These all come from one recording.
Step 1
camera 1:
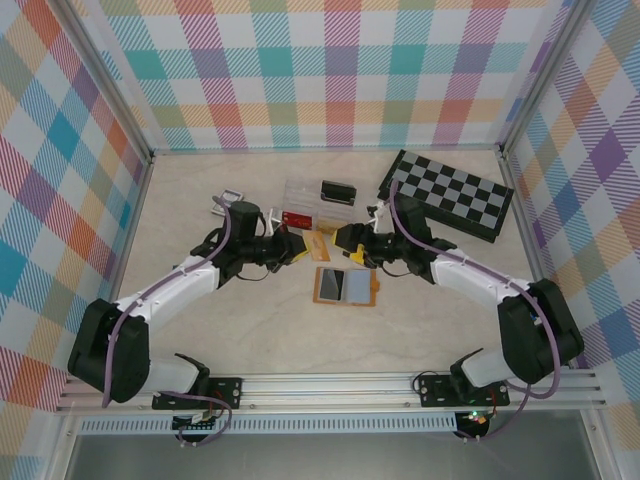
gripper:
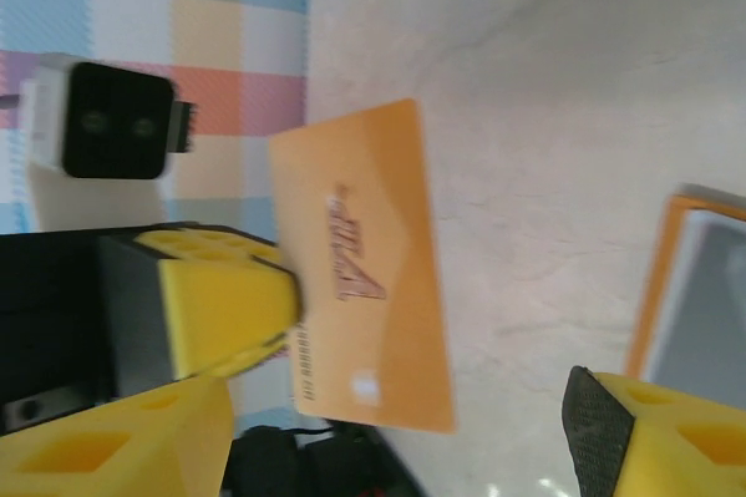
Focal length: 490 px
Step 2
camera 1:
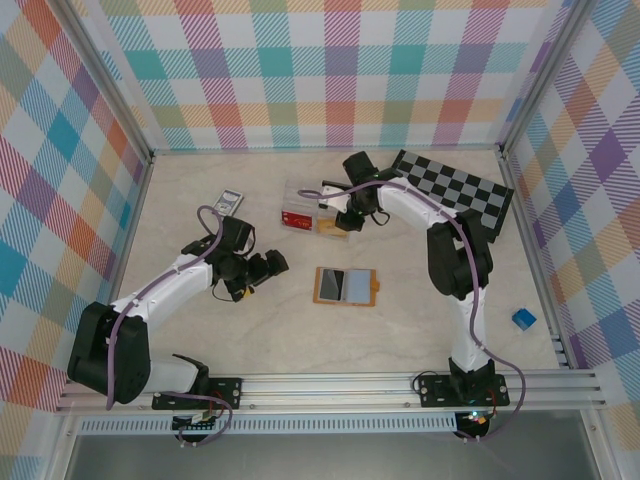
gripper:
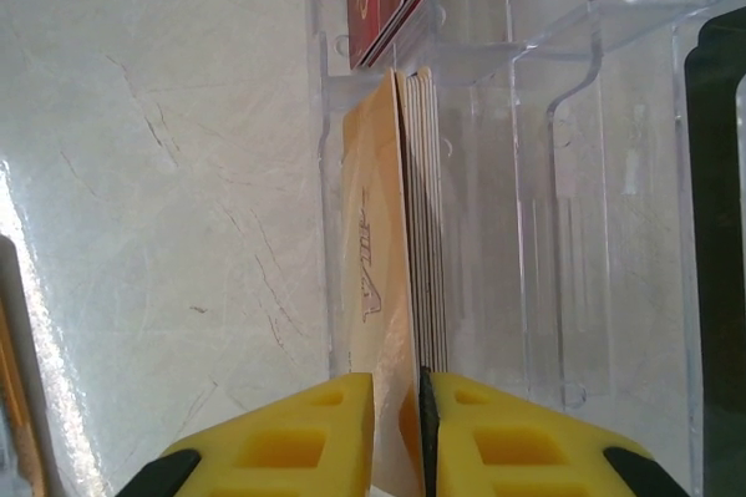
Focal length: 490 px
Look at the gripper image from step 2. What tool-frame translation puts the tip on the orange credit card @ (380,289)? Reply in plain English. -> 0.4 centimeters to the left, 1.2 centimeters up and 1.9 centimeters forward to reach the orange credit card @ (380,289).
